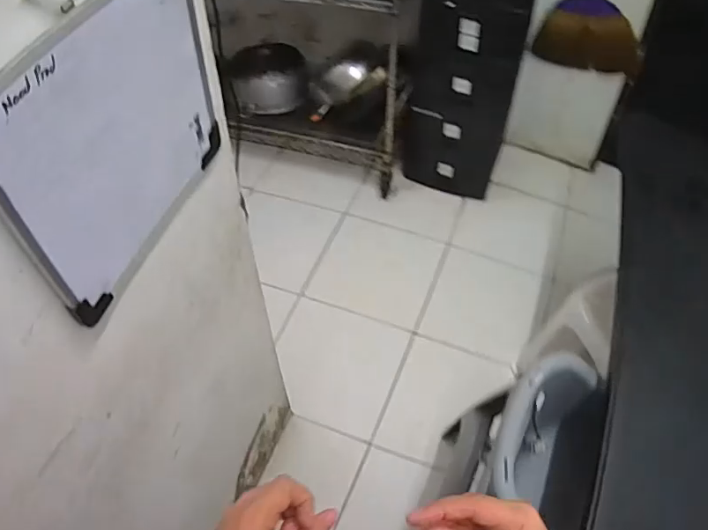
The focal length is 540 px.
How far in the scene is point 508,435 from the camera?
0.81 meters

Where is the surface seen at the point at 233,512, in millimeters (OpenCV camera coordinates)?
(-88, 176, 353)

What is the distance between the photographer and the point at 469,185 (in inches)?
84.17

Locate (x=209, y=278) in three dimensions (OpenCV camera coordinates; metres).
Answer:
(-0.229, 0.019, 0.841)

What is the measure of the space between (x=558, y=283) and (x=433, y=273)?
48.7 cm

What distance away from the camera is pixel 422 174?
216.6 centimetres

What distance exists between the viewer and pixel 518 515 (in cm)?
31.0

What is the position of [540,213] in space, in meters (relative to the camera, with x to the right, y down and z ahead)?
(0.757, -0.227, 2.131)

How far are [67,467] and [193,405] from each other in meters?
0.36

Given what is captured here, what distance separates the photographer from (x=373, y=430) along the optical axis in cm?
157.8

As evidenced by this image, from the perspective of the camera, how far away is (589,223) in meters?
2.15

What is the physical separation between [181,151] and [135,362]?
0.29 m

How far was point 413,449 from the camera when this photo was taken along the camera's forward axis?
154.0 centimetres

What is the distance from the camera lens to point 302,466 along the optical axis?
150.9 cm

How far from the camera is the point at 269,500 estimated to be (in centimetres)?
34.7
